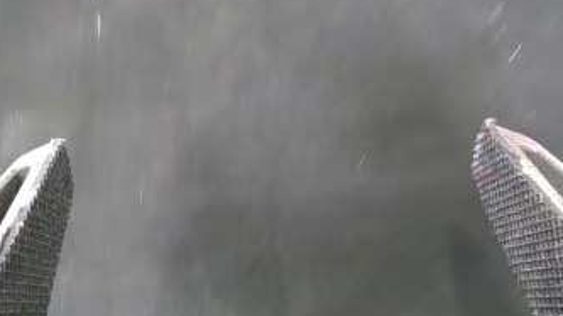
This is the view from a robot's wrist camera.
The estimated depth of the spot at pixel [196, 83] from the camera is 21.3 cm.
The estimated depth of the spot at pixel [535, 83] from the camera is 22.0 cm.
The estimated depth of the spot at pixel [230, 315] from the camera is 17.9 cm.
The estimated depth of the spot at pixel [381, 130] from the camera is 20.8 cm.
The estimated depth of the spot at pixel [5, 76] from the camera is 21.0 cm.
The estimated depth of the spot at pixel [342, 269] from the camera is 18.7 cm.
